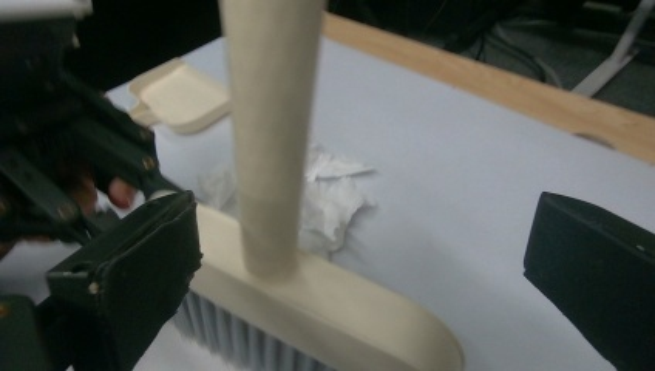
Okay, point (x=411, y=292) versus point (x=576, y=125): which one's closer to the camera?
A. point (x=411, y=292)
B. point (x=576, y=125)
A.
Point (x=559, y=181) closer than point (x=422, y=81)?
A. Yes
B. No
A.
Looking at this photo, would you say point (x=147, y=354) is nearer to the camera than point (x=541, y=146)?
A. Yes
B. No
A.
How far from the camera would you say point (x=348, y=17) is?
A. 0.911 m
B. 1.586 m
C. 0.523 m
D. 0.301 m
B.
